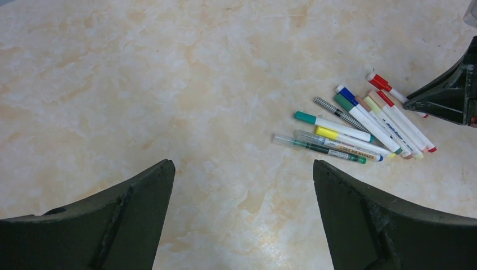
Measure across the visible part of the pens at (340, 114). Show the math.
Real span ≈ 9.7 cm
Edges: (315, 98), (369, 132)
Span in pixels = √((369 − 315)² + (132 − 98)²) = 64 px
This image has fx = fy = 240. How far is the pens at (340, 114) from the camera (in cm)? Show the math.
Depth = focal length × real span ÷ span in pixels = 240 × 9.7 ÷ 64 = 36.4 cm
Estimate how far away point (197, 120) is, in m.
0.358
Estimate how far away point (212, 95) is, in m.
0.367
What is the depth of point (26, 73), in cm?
35.3
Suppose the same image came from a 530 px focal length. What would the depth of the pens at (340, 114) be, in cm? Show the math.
Depth = focal length × real span ÷ span in pixels = 530 × 9.7 ÷ 64 = 80.3 cm
